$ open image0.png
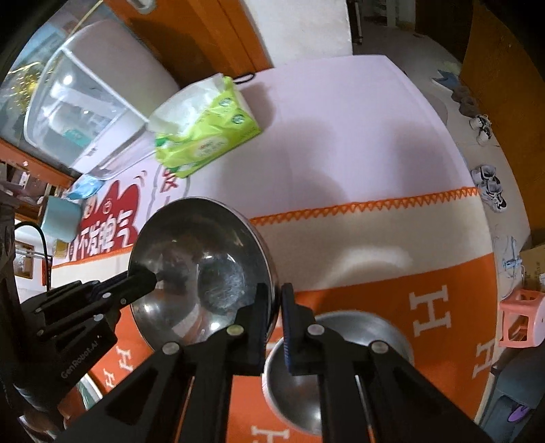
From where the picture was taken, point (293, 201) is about 21.9cm away.
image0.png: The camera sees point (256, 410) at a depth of 17.3cm.
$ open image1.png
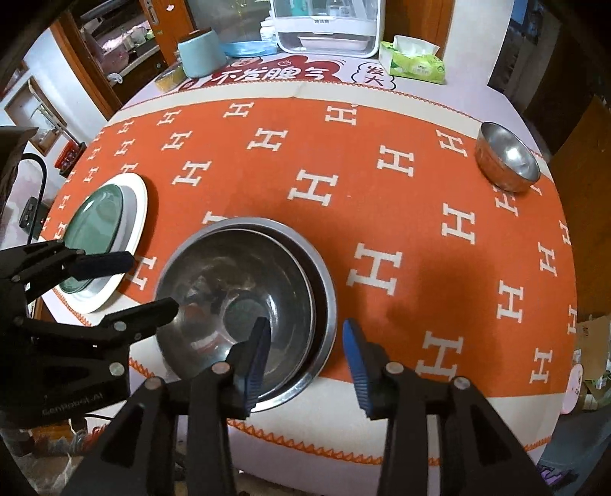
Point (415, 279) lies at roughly 21.0cm from the camera.
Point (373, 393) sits 7.0cm from the camera.
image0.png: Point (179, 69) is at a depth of 27.4cm.
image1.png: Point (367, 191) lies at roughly 24.8cm from the camera.
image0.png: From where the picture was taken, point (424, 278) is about 16.0cm away.
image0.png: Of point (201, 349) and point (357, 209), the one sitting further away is point (357, 209).
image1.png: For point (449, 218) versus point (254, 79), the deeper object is point (254, 79).
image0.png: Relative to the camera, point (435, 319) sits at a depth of 14.6cm.
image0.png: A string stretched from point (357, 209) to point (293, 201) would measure 6.7cm.
